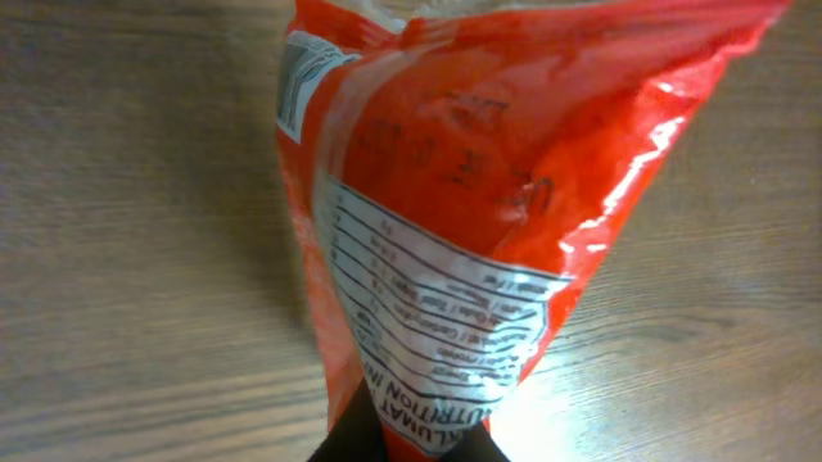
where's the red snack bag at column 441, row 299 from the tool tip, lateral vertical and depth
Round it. 1 centimeter right, 4 centimeters up and 2 centimeters back from the fingertips.
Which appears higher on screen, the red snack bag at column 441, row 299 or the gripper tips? The red snack bag at column 441, row 299 is higher in the image.
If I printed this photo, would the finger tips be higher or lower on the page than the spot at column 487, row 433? In the photo, the finger tips appear higher than the spot at column 487, row 433.
